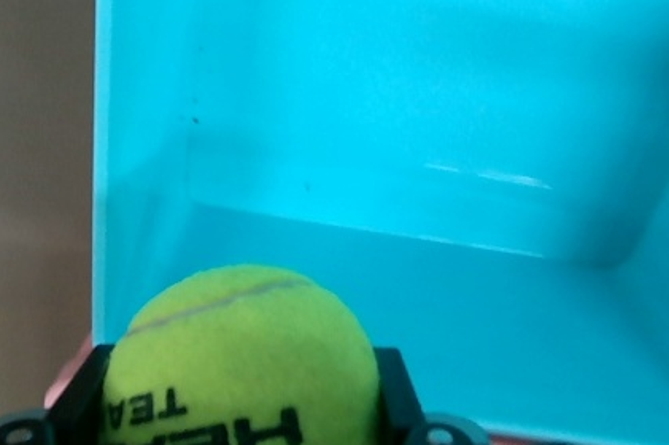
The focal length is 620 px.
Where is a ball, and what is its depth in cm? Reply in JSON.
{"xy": [240, 401], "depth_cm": 11.9}
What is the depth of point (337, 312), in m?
0.136
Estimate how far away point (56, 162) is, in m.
0.289
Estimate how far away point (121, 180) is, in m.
0.189
